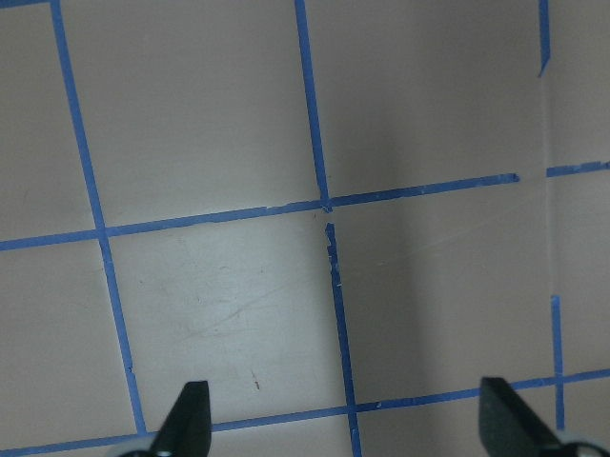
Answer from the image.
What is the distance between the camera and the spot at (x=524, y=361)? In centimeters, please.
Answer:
About 50.0 centimeters
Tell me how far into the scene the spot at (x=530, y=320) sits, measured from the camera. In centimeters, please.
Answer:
About 49.3 centimeters
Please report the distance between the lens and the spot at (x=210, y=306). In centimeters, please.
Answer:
About 48.2 centimeters
